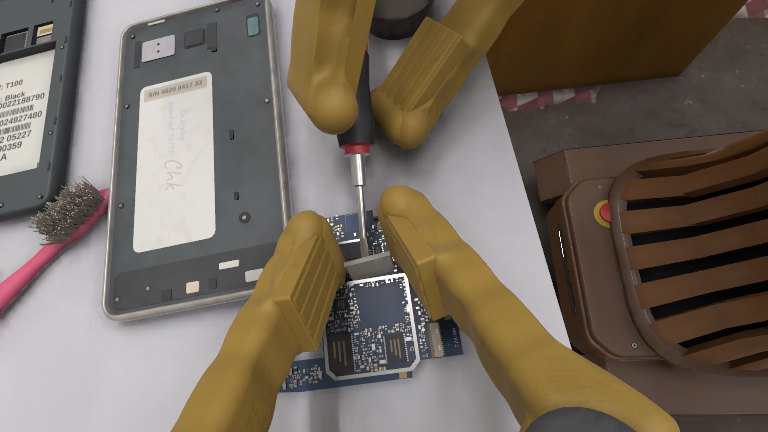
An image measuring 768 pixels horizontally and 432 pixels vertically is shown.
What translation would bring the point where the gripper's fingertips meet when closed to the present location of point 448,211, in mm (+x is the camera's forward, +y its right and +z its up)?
(11, 33, 8)

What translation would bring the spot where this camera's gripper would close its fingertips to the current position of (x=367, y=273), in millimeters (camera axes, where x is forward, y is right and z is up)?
(3, 2, -15)

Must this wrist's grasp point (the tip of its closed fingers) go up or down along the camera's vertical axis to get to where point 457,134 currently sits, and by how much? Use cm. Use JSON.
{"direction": "up", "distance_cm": 4.0}

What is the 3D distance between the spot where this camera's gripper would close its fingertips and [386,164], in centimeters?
3.6

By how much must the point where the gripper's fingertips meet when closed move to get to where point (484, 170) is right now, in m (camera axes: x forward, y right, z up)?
(0.014, 0.048, 0.024)

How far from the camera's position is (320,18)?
9.8cm

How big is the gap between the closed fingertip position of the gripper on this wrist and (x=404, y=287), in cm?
2.6

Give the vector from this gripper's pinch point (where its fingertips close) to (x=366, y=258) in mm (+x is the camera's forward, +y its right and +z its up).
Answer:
(-3, 2, -9)

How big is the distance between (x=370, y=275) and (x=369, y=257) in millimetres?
11

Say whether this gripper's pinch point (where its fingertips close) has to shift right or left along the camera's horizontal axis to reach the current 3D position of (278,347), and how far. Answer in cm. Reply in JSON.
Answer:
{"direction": "left", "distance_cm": 1.9}

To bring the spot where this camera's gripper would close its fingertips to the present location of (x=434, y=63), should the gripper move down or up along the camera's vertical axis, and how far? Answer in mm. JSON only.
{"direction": "up", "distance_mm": 56}

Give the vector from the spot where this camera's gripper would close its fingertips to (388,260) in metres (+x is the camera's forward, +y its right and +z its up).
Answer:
(-0.002, 0.010, -0.009)

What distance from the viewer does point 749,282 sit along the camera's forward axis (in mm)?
444

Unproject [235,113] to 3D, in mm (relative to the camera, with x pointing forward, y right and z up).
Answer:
(167, -65, 45)

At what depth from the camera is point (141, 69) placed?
0.601 feet

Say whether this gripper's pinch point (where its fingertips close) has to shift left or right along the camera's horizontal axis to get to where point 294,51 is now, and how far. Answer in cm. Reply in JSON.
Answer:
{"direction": "left", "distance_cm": 1.8}

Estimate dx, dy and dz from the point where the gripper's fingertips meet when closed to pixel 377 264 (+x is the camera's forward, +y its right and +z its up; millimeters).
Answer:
(-1, 6, -11)

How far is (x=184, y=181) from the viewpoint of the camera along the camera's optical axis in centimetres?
16.1

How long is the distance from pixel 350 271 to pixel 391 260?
0.050ft

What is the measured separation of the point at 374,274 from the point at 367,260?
0.034ft
